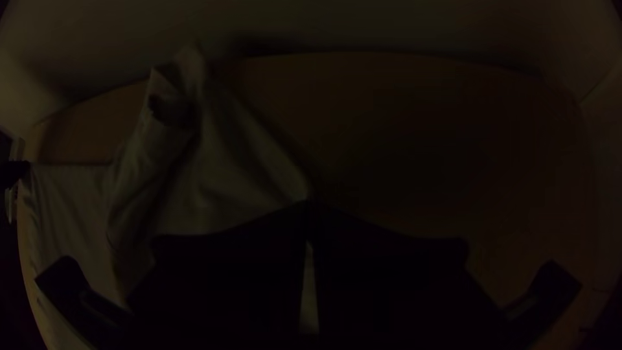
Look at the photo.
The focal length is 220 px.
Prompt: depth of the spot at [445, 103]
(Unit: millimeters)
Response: I'd say 131 mm.

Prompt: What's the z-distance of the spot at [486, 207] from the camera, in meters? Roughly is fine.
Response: Depth: 0.10 m.

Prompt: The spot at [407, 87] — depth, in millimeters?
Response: Approximately 137 mm.

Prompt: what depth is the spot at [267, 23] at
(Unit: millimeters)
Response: Estimated at 158 mm.

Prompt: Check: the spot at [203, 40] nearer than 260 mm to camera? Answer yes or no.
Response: yes

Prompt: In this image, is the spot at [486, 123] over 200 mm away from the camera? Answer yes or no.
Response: no

